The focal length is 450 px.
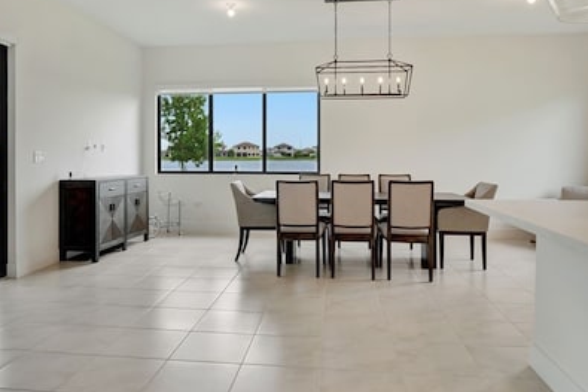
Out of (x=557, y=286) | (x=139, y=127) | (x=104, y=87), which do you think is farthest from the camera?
(x=139, y=127)

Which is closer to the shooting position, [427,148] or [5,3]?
[5,3]

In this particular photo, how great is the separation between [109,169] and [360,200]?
3598 millimetres

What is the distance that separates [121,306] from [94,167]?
8.99 ft

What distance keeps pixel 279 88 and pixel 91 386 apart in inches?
210

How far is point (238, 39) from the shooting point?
21.7ft

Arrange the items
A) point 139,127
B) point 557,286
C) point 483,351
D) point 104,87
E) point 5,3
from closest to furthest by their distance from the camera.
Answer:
point 557,286 → point 483,351 → point 5,3 → point 104,87 → point 139,127

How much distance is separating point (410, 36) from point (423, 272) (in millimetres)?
3565

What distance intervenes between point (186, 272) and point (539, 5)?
16.2 feet

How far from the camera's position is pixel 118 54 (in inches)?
247

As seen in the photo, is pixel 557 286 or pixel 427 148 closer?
pixel 557 286

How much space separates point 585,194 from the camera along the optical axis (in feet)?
19.8

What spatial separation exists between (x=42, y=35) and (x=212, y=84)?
2759mm

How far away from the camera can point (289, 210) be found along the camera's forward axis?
4662mm

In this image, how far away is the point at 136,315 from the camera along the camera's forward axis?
133 inches

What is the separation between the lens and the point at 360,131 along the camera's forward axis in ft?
22.5

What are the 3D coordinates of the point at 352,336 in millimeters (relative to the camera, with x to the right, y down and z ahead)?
(374, 911, 3081)

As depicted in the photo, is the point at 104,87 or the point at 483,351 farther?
the point at 104,87

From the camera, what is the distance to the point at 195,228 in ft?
23.4

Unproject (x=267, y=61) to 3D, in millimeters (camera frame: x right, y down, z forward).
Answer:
(-425, -2086, 6898)

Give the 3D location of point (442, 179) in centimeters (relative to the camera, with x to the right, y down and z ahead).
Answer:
(219, -26, 683)

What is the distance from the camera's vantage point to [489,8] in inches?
208

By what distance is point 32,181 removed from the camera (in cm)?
454
